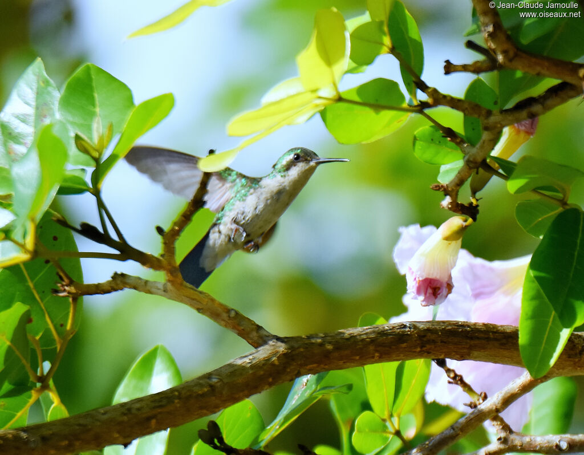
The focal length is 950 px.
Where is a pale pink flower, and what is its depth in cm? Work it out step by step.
Location: (470, 305)
Endpoints: (432, 226), (514, 430)
Size in the image = √((514 - 432)² + (430 - 226)²) = 220 px
True size ≈ 8.4 cm
Depth = focal length · true size / size in the image = 950 · 8.4 / 220 = 36.3 cm
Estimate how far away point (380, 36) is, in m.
0.316
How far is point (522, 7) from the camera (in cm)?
30.4
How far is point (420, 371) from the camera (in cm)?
36.8
